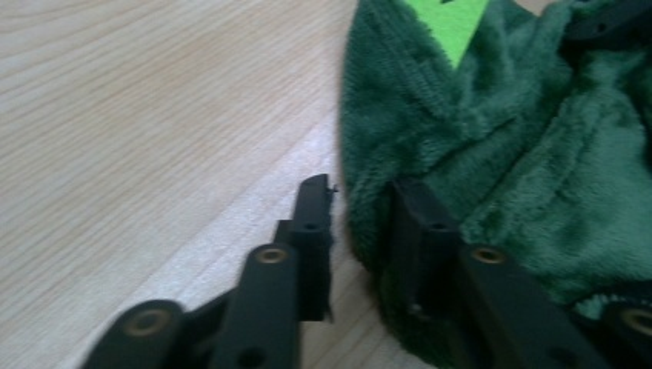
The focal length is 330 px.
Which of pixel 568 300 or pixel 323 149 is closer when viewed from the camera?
pixel 568 300

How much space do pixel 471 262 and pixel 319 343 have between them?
58 mm

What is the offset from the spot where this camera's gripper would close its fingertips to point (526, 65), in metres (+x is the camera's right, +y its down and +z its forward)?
(0.060, -0.049, 0.002)

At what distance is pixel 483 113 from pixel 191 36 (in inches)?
4.18

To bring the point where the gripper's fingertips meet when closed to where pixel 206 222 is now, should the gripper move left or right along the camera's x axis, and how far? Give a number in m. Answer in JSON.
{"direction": "left", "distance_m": 0.048}

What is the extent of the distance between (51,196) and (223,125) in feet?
0.189

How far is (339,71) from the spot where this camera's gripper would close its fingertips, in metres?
0.052

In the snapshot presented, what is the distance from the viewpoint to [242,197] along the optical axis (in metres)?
0.112

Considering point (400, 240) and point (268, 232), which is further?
point (268, 232)

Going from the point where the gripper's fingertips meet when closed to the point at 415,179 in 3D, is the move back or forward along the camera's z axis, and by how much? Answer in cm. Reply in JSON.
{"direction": "back", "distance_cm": 1.8}

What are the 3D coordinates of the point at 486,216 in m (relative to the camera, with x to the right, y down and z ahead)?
(0.046, 0.009, 0.095)

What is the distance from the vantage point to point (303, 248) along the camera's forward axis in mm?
73

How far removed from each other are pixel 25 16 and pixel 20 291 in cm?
9.5

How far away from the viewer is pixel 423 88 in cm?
10.1

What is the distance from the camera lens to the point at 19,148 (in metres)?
0.107

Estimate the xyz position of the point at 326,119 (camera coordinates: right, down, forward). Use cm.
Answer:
(0.0, -2.3, 11.9)

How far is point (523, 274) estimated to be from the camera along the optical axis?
64 millimetres

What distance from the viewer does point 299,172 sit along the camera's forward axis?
116mm

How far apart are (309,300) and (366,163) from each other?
43 mm

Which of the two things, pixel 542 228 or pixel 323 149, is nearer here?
pixel 542 228

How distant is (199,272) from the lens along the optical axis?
0.104 meters

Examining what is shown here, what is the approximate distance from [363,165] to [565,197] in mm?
59

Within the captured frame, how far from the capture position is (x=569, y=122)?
10.6 centimetres

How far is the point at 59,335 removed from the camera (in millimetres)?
95

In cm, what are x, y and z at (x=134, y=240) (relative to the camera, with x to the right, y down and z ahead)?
(-6.0, 1.8, 10.4)
